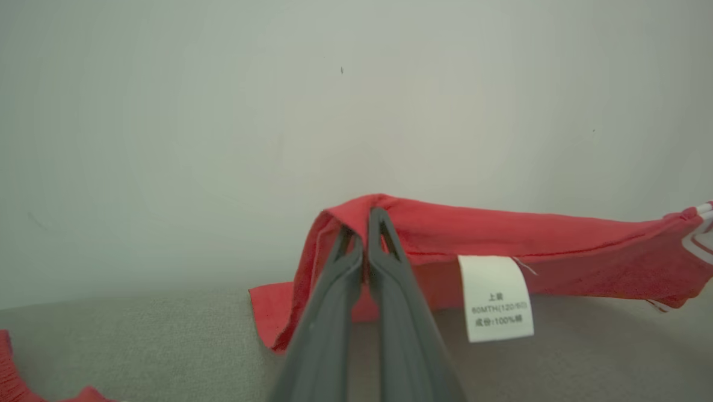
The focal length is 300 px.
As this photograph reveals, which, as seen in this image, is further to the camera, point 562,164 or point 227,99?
point 562,164

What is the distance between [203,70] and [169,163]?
126 millimetres

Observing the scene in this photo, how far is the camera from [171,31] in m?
0.328

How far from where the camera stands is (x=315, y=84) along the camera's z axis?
0.403 metres

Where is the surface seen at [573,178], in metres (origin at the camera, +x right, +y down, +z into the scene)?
(0.484, -0.051, 0.639)

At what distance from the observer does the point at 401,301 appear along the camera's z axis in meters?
0.068

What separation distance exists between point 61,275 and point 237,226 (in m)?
0.234

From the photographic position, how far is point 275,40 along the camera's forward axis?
0.368m

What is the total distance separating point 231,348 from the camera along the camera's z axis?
0.247 meters

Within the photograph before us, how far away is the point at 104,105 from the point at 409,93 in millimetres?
403

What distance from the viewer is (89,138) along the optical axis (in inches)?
13.38

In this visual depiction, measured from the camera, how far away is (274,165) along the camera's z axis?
426 millimetres

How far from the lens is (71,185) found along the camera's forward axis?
1.150 ft

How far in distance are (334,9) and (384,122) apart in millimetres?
170

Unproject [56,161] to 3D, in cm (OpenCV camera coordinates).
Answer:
(-35.8, -4.6, 33.6)

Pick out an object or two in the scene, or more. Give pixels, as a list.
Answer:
- white care label (497, 297)
- cloth (518, 232)

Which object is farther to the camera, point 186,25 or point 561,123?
point 561,123

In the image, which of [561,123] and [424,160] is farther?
[561,123]
